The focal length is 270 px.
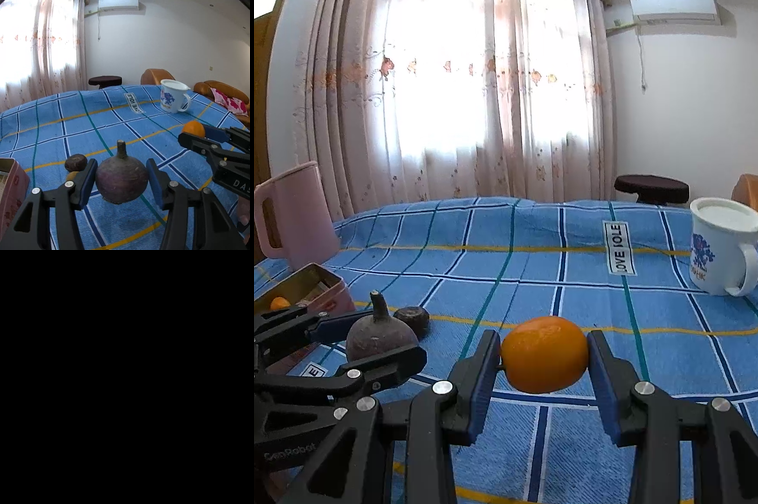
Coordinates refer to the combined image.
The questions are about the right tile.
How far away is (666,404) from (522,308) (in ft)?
0.699

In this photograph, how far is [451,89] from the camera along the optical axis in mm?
1181

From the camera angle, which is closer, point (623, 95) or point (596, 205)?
point (596, 205)

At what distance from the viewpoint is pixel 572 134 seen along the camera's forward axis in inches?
74.92

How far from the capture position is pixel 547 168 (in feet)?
5.789

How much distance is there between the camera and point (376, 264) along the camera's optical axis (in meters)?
0.423

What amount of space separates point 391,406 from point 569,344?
73 mm

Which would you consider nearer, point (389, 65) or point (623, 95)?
point (389, 65)

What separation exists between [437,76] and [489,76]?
30.1cm

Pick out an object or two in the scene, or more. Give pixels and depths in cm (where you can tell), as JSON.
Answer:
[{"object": "pink jug", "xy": [295, 213]}, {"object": "tin", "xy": [331, 293], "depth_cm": 26.0}, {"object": "purple fruit", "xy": [381, 338], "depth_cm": 13.6}]

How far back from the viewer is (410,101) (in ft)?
3.471

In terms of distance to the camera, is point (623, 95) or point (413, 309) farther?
point (623, 95)

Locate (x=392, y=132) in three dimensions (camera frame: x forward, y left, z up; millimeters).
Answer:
(1046, 533, 548)

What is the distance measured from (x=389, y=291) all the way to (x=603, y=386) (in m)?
0.320

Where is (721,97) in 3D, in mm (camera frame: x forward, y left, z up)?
(1342, -1702, 1348)

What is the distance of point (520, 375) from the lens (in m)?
0.102

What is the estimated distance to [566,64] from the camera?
1.620 m

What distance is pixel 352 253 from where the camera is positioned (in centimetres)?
48.4
